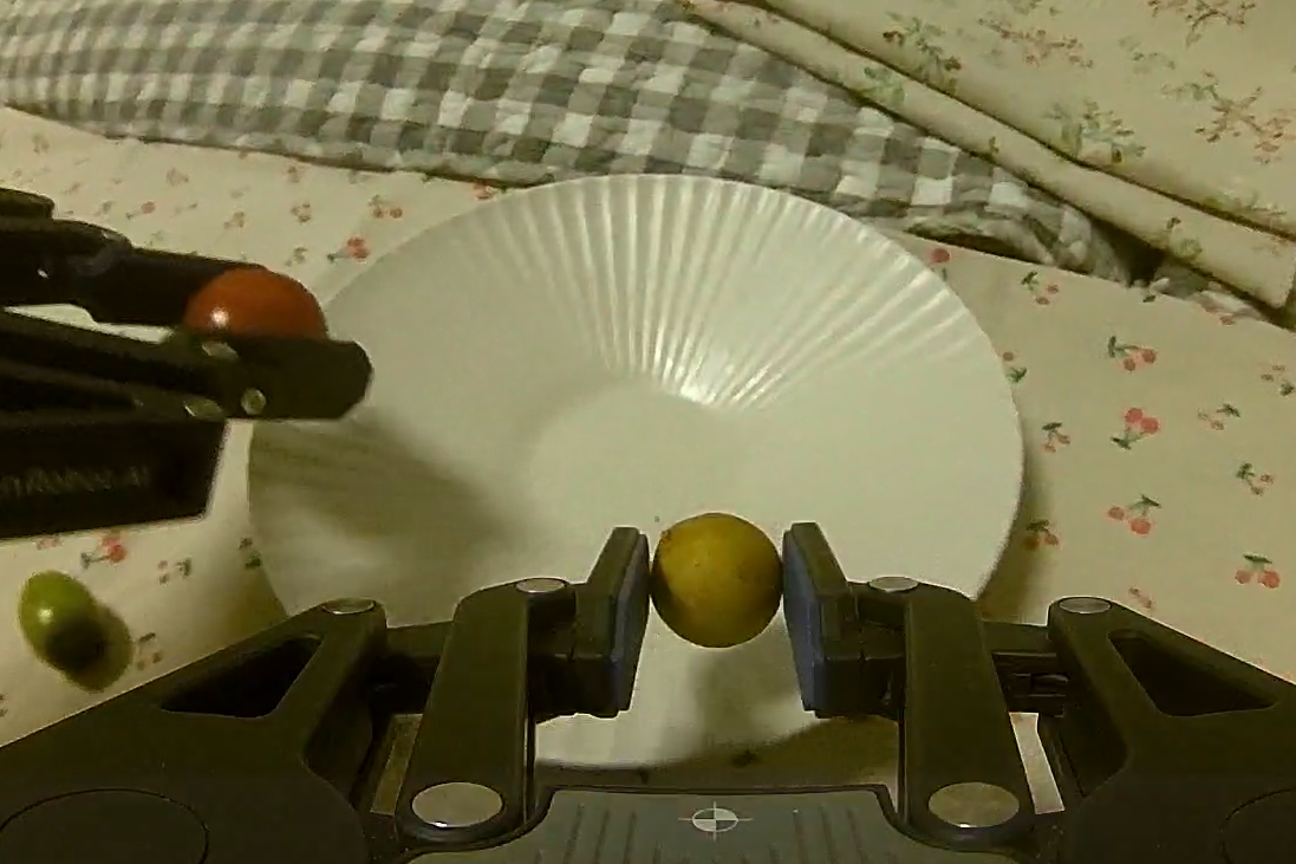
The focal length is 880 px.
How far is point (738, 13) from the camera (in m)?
0.370
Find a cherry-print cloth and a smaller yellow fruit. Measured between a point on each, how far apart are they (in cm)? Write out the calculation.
Cherry-print cloth: at (1187, 416), depth ≈ 26.0 cm
Smaller yellow fruit: at (718, 577), depth ≈ 12.9 cm
Offset in the image plane ≈ 15.4 cm
Depth offset = 26.0 - 12.9 = 13.1 cm
Distance = √(offset in the image plane² + depth offset²) = √(15.4² + 13.1²) = 20.2 cm
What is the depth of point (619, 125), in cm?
35.8
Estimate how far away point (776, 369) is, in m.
0.277
